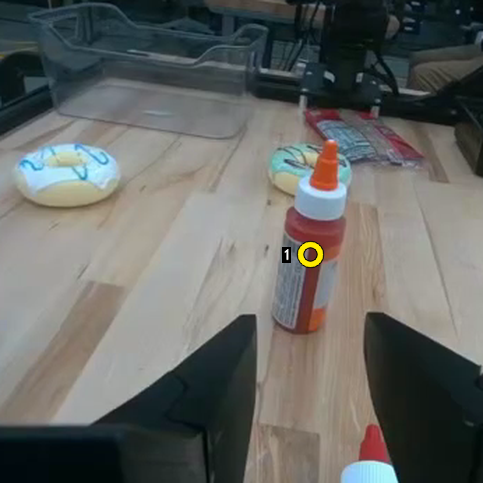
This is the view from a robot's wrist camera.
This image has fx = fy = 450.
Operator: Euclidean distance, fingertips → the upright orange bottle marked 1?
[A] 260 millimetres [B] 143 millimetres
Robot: [B] 143 millimetres
